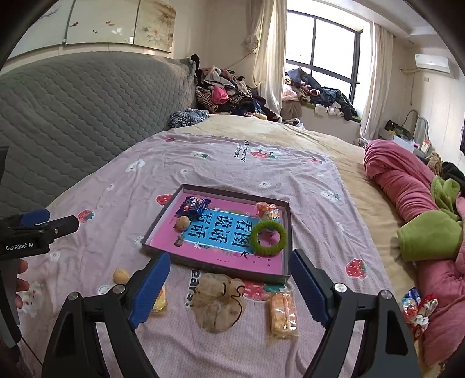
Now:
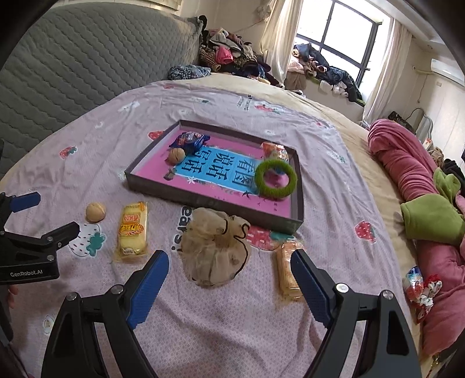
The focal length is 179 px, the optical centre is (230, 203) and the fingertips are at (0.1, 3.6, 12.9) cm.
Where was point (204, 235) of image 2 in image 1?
[209, 297]
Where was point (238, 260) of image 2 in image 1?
[236, 311]
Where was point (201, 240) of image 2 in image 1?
[207, 300]
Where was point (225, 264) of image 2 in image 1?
[225, 317]
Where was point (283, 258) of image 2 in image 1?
[272, 308]
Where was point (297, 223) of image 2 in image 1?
[286, 277]
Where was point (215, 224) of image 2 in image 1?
[216, 288]
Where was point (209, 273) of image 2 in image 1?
[214, 323]
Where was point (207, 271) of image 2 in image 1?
[213, 322]
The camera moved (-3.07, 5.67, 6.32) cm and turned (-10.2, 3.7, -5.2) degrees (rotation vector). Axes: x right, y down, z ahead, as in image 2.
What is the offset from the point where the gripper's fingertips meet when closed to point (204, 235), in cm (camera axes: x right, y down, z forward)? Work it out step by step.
Match in image 1: (209, 297)
Lens distortion: too large to triangulate
Depth by eye ≈ 20.1 cm
Right of the camera = (x − centre x) × depth ÷ focal length = (204 − 230) × 20.1 ÷ 179 = -2.9 cm
Down from the camera = (y − centre y) × depth ÷ focal length = (235 − 203) × 20.1 ÷ 179 = 3.6 cm
From the fingertips = (right, down, depth) − fingertips = (-2.9, 3.6, 20.1) − (0.1, 3.6, 12.9) = (-3.0, 0.0, 7.2) cm
If I closed now, would that point be between the fingertips? no
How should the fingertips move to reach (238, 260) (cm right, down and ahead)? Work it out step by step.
Match in image 1: (236, 311)
Lens distortion: too large to triangulate
Depth by eye ≈ 19.3 cm
Right of the camera ≈ 0.8 cm
Down from the camera ≈ 6.4 cm
From the fingertips = (right, down, depth) − fingertips = (0.8, 6.4, 19.3) − (0.1, 3.6, 12.9) = (0.7, 2.8, 6.4) cm
If I closed now, would that point be between the fingertips? no
